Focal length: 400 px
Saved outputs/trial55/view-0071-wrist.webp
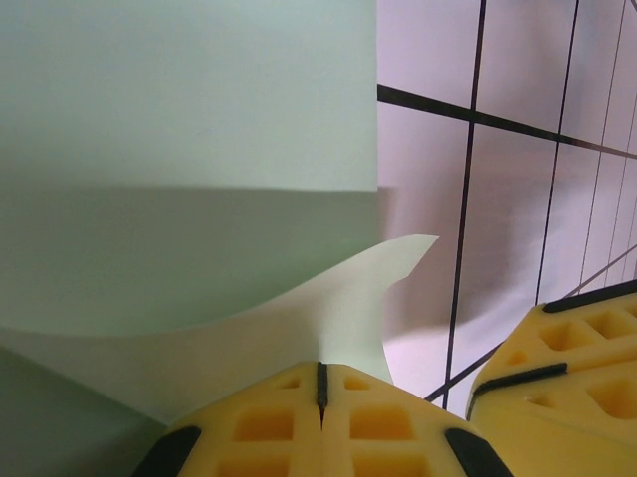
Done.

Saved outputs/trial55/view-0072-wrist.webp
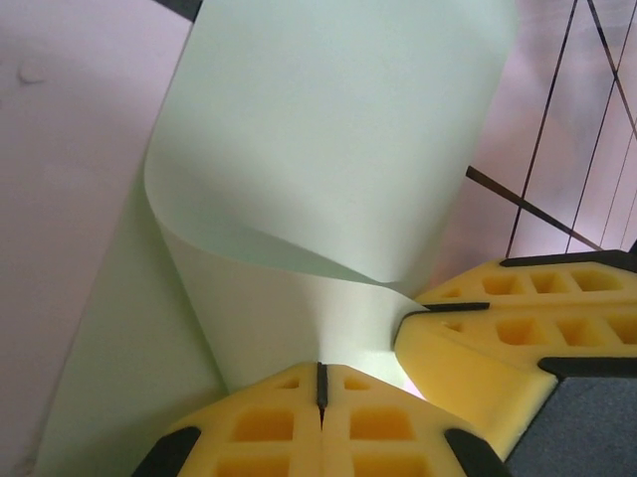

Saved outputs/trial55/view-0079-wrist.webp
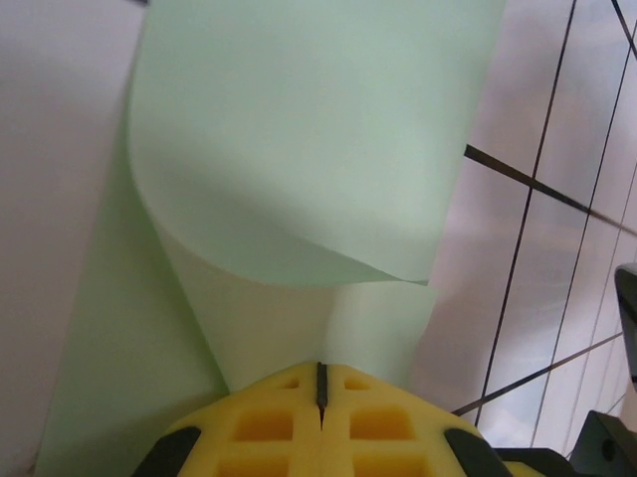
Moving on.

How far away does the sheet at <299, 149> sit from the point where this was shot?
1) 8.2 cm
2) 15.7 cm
1)

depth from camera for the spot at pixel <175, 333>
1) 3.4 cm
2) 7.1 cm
2)

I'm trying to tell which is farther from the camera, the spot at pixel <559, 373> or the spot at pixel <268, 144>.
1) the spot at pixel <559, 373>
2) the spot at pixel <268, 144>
1)

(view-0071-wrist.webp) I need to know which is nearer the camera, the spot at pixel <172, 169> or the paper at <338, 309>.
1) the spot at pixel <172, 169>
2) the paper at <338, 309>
1)

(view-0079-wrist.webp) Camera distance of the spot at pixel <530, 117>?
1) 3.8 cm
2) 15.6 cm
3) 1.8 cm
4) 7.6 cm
2)

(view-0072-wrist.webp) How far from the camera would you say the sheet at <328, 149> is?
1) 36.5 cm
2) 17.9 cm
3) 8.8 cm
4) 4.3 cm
3)

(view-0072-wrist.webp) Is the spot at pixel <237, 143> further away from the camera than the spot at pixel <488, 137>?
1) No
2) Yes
1)

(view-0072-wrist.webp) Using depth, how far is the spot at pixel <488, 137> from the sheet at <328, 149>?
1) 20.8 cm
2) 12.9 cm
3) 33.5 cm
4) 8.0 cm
4)

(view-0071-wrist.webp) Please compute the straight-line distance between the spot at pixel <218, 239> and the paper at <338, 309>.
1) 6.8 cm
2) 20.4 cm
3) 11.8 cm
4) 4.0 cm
4)

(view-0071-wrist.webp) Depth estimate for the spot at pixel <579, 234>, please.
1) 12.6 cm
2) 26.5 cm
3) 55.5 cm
2)

